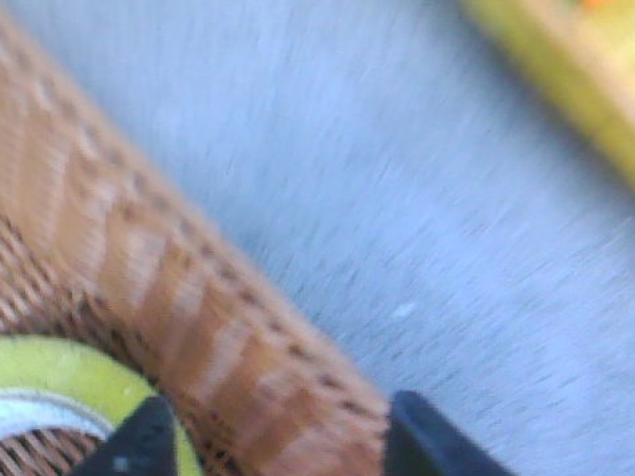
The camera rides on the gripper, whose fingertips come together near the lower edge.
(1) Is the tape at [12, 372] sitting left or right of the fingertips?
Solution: Left, judging by the image.
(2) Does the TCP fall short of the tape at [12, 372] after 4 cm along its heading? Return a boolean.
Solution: true
